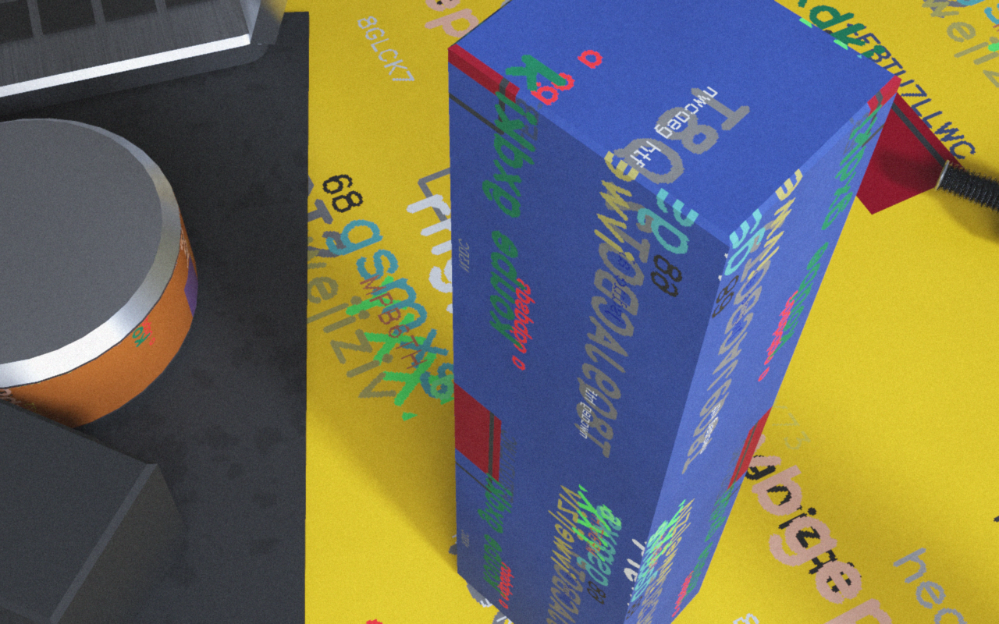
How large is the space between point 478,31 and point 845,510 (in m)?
0.212

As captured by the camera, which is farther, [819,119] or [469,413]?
[469,413]

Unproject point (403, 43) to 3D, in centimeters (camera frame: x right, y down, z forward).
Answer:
(-3.1, -8.6, 43.5)

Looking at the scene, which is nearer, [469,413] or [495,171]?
[495,171]

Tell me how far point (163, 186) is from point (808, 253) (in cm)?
20.9

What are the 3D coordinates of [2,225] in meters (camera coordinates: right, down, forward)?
(-0.128, -0.022, 0.348)

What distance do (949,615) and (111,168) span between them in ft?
0.798

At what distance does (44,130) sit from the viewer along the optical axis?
1.197ft

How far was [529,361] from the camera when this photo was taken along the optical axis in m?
0.226

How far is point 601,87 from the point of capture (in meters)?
0.176

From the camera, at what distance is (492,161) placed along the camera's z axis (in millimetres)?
191

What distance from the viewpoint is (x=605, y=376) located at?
0.688 ft

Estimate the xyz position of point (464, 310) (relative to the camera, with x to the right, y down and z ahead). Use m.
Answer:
(-0.006, 0.000, 0.231)

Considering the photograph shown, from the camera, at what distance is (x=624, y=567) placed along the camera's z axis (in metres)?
0.255

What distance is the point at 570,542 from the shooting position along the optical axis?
0.267 m

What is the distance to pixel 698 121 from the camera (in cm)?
17.3

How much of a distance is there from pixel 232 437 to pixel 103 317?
4.7cm

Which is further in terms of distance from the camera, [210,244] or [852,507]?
[210,244]

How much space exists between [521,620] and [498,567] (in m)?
0.021

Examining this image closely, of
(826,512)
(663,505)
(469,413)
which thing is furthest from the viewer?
(826,512)

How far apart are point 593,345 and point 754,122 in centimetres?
4.8

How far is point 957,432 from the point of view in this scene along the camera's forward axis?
363 millimetres

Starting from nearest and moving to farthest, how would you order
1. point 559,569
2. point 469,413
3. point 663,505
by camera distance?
1. point 663,505
2. point 469,413
3. point 559,569
